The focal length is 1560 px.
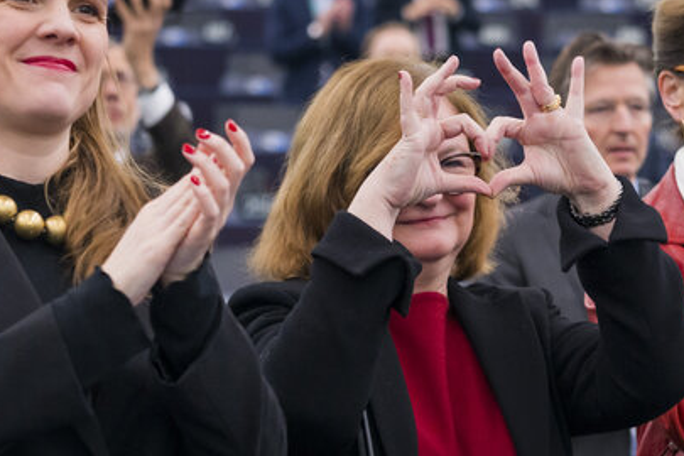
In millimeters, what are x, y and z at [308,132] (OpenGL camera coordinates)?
(-44, 125, -2047)

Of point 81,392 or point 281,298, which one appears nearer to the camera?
point 81,392

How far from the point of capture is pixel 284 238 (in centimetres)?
204

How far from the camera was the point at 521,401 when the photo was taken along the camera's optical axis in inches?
76.3

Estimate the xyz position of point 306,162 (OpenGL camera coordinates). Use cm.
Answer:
(-5, 8, -203)

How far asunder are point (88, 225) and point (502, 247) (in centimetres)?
135

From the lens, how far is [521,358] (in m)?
1.97

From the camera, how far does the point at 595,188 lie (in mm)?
1876

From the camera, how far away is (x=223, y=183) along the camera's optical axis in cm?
152

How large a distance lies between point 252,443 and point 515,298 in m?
0.59

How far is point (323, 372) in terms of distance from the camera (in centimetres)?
177

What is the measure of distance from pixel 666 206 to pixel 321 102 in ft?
1.81

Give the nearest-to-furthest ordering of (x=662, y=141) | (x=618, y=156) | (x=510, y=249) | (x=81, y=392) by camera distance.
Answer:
(x=81, y=392)
(x=510, y=249)
(x=618, y=156)
(x=662, y=141)

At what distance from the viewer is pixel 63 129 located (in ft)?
5.60

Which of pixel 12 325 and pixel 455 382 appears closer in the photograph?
pixel 12 325

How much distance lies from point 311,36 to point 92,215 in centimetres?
719

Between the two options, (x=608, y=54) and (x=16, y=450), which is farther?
(x=608, y=54)

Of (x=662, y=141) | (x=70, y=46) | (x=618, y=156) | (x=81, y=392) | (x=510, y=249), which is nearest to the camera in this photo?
(x=81, y=392)

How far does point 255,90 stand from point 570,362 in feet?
24.9

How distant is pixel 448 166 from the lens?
77.4 inches

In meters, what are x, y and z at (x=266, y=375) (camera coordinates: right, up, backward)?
(-0.09, -0.17, -1.81)

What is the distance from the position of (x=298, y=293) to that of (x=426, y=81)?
12.7 inches

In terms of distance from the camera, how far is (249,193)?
24.3 feet
